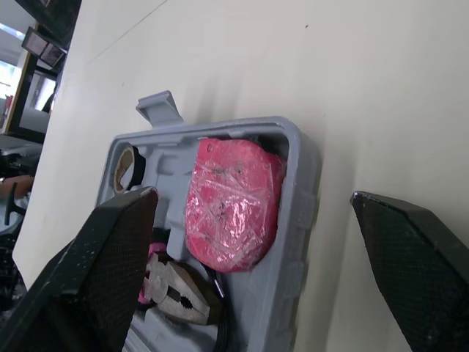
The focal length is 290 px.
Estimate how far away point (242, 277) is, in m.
0.126
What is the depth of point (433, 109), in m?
0.091
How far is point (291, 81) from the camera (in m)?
0.136
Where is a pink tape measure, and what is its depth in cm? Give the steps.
Pixel: (231, 202)
Edge pixels: (223, 272), (242, 139)
Apparent size = √((242 - 223)² + (272 - 139)²) = 134 px
Real size ≈ 5.7 cm
Distance from the camera = focal length × real size / apparent size = 290 × 5.7 / 134 = 12.3 cm
